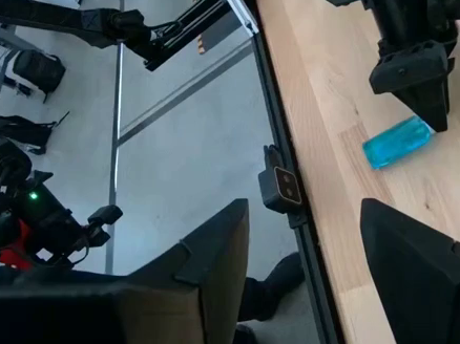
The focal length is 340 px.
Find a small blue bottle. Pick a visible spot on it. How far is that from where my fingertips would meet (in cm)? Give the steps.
Where the fingertips would meet: at (310, 213), depth: about 10.9 cm
Small blue bottle: at (408, 135), depth: about 36.6 cm
Ahead = object depth - fingertip depth = 36.6 - 10.9 = 25.7 cm
Right of the fingertips: about 13.1 cm
Down from the fingertips: about -4.0 cm
Straight-line distance = sqrt(ahead^2 + right^2 + down^2) = sqrt(25.7^2 + 13.1^2 + (-4.0)^2) = 29.1 cm
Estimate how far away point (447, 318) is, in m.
0.063
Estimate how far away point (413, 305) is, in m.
0.075
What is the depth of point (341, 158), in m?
0.419
